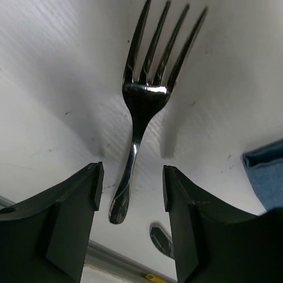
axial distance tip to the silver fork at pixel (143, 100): 11 mm
